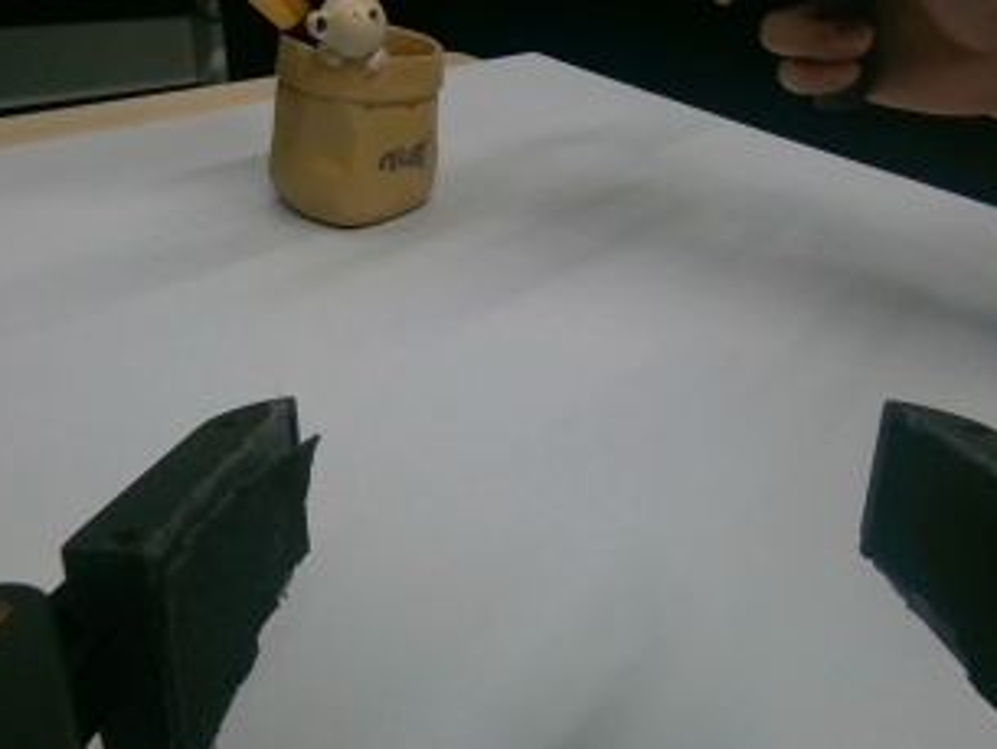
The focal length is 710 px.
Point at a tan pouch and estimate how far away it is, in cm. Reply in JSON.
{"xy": [351, 155], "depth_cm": 32.2}
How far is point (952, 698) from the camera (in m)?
0.193
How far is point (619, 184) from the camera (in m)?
0.444
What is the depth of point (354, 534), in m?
0.204
